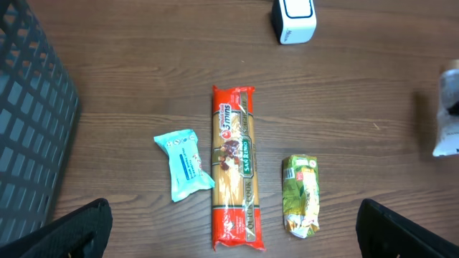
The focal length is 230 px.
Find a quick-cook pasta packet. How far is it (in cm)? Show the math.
Pixel: (237, 219)
Opposite edges: (212, 168), (256, 167)
Size in pixels = sqrt((256 - 212)**2 + (168 - 167)**2) = 44 px
Real size ~ 8.1 cm
Distance from the camera = focal length * real size / size in pixels = 230 * 8.1 / 44 = 42.3 cm
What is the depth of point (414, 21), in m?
0.705
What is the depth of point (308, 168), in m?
0.426
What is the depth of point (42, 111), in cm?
31.7
